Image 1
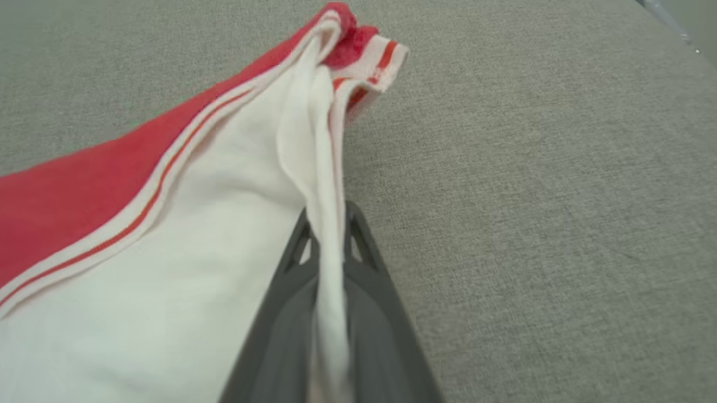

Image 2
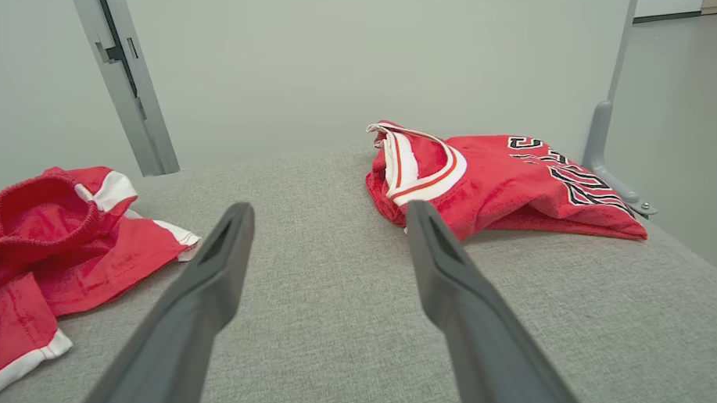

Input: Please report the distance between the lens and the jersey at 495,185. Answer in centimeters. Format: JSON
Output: {"result_cm": 30.2}
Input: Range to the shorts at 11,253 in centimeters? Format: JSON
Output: {"result_cm": 24.2}
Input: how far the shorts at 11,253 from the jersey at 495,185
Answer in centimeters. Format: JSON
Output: {"result_cm": 35.4}
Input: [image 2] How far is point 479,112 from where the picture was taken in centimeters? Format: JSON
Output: {"result_cm": 85.2}
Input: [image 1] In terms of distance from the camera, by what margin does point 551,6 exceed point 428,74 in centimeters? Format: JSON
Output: {"result_cm": 4.3}
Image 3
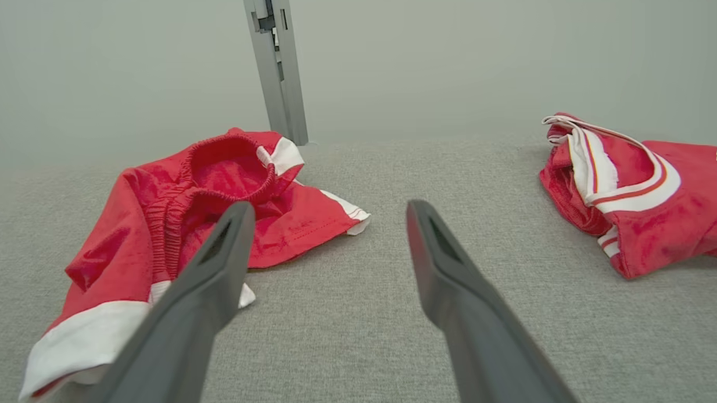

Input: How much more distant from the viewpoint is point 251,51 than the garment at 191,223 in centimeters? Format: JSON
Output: {"result_cm": 41.2}
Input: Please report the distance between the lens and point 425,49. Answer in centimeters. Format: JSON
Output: {"result_cm": 68.7}
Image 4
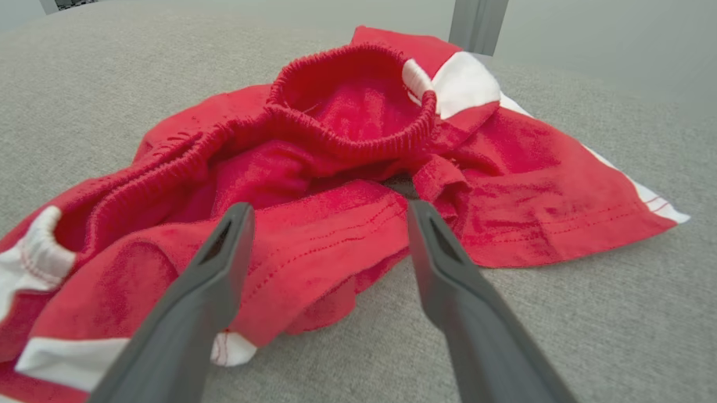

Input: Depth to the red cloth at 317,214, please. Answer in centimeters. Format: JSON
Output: {"result_cm": 15.8}
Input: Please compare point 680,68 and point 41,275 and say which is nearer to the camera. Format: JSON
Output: {"result": "point 41,275"}
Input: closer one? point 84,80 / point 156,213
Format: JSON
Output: {"result": "point 156,213"}
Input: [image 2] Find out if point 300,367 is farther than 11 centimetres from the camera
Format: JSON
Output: {"result": true}
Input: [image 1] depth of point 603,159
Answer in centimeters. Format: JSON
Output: {"result_cm": 18.1}
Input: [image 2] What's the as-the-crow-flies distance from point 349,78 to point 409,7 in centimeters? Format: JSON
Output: {"result_cm": 16.7}
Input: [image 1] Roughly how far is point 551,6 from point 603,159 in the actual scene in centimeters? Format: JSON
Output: {"result_cm": 12.6}
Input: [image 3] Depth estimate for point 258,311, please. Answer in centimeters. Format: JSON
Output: {"result_cm": 25.1}
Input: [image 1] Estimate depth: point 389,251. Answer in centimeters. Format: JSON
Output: {"result_cm": 15.4}
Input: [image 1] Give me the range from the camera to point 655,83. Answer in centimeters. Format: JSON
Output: {"result_cm": 21.1}
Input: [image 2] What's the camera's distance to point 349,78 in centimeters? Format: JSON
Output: {"result_cm": 73.7}
